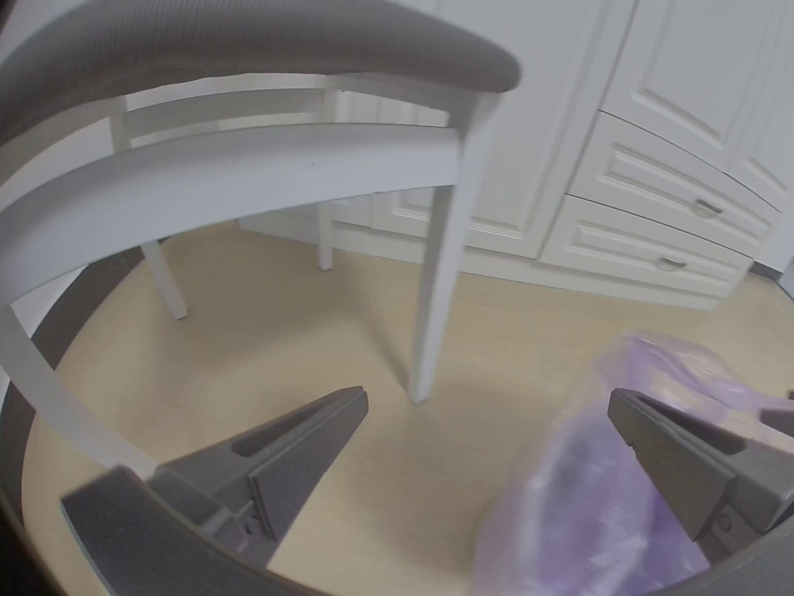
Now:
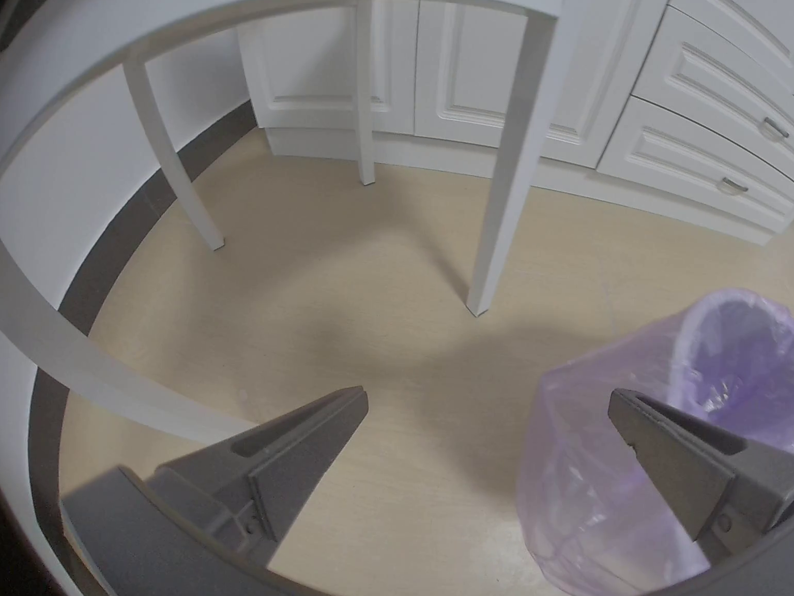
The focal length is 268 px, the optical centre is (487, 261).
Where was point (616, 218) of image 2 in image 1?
[559, 303]
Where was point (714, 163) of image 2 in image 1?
[650, 246]
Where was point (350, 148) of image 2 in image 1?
[311, 233]
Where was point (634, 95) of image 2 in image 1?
[569, 194]
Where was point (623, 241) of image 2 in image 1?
[564, 326]
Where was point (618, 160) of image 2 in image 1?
[558, 251]
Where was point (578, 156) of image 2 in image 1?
[521, 249]
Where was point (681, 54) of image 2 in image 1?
[612, 154]
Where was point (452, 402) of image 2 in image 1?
[392, 485]
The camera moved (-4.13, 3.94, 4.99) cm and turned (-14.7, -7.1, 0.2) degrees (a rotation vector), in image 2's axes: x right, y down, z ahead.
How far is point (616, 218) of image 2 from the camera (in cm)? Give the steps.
Same point in image 1: (559, 303)
Lens distortion: too large to triangulate
Estimated depth: about 60.4 cm
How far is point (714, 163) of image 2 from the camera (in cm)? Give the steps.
Same point in image 1: (650, 246)
Lens distortion: too large to triangulate
Estimated depth: about 50.0 cm
